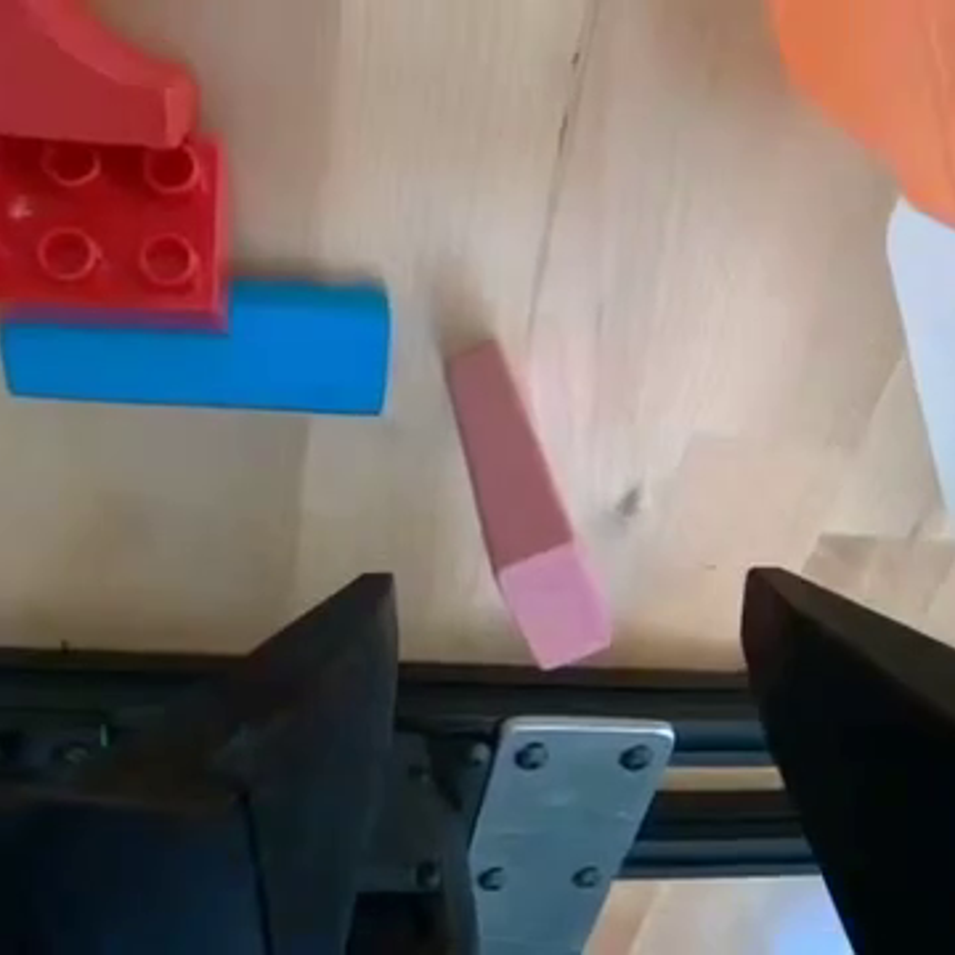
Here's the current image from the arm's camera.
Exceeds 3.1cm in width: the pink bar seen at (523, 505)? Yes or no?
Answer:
No
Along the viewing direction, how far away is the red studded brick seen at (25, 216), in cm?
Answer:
Depth: 14.3cm.
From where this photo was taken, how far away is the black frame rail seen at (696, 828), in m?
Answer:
Looks like 0.279m.
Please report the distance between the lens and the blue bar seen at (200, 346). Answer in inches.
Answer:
Depth: 6.7in.
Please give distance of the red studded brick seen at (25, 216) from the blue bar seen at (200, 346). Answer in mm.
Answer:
I get 39mm.
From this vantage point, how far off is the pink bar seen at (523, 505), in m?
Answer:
I'd estimate 0.142m.
